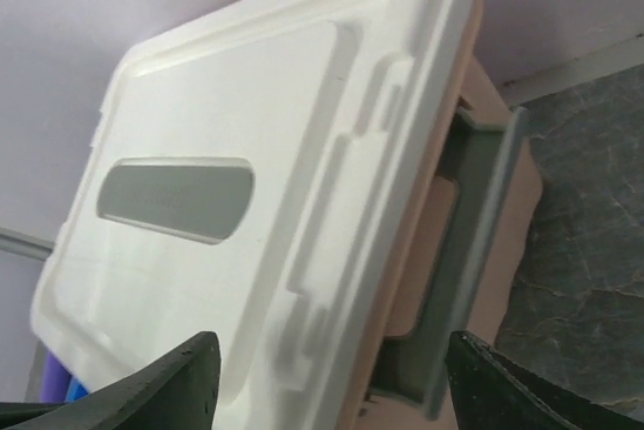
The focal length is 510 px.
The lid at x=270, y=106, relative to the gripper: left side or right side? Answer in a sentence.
With respect to the fingers, the lid at x=270, y=106 is located on the left.
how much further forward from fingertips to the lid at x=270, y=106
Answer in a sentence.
The along-axis distance from the fingertips to the lid at x=270, y=106 works out to 0.103 metres.
